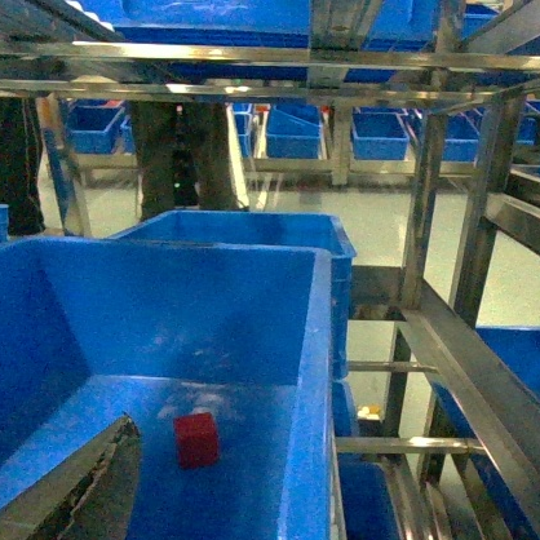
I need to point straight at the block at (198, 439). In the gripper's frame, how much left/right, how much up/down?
Left: 0.114 m / down: 0.256 m
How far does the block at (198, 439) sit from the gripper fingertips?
Approximately 0.393 m
